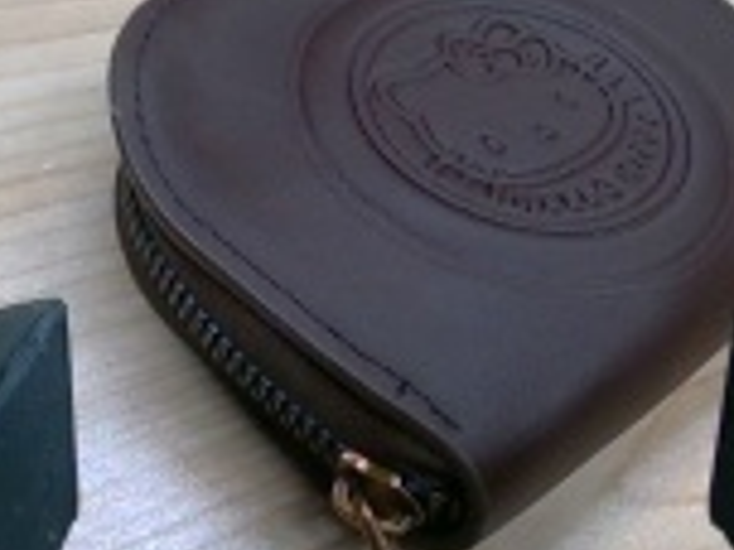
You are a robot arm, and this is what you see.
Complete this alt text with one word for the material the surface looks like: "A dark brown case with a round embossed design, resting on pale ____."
Wood
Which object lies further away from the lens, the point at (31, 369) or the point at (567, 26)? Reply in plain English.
Of the two, the point at (31, 369) and the point at (567, 26), the farther is the point at (567, 26).
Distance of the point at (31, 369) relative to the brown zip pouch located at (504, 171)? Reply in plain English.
Between the brown zip pouch located at (504, 171) and the point at (31, 369), the distance is 7.5 centimeters.
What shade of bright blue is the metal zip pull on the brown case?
The zip pull isn't bright blue; it is gold-coloured.
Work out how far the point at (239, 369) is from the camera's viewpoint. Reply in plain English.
The z-distance from the camera to the point at (239, 369) is 12.9 centimeters.
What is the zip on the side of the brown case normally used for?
It is used to open and close the case.
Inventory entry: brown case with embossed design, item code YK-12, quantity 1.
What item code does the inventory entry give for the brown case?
The item code given for the brown case is YK-12.
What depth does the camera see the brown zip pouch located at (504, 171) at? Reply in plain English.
In this image, the depth of the brown zip pouch located at (504, 171) is roughly 14.1 centimeters.
